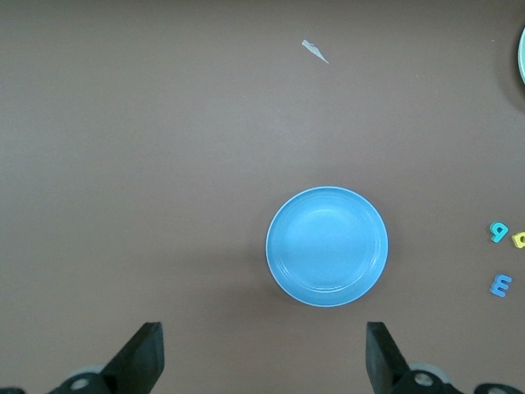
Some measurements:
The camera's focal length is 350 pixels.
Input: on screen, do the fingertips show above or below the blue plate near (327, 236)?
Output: The fingertips appear below the blue plate near (327, 236) in the 2D image.
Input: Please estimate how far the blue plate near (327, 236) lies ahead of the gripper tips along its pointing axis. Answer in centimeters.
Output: Measured along the approach axis, the fingertips are short of the blue plate near (327, 236) by 40.6 cm.
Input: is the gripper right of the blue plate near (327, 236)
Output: no
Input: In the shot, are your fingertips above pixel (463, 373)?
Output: Yes.
